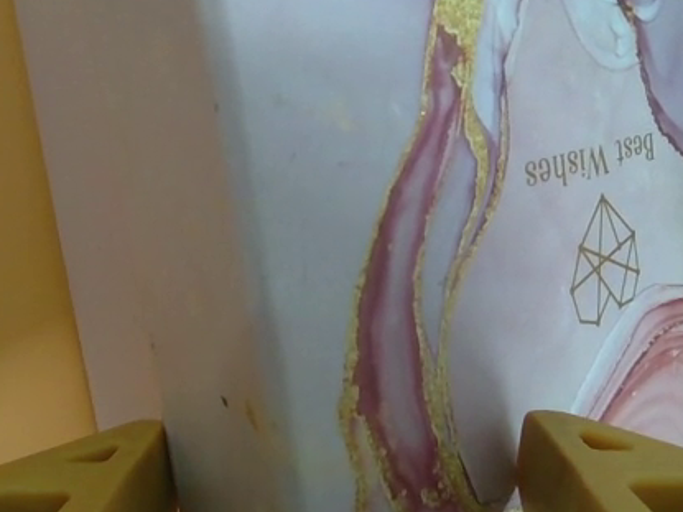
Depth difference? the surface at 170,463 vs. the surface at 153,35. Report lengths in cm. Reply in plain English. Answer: by 2.5 centimeters
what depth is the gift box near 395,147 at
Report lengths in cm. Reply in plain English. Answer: 7.5 centimeters, roughly.
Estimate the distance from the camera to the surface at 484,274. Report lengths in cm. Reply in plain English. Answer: Its depth is about 8.8 centimeters.
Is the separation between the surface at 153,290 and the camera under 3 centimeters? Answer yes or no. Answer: no
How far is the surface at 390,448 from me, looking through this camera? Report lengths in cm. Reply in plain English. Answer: Roughly 7.9 centimeters from the viewpoint.
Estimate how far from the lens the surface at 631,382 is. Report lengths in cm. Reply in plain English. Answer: I'd say 11.8 centimeters.
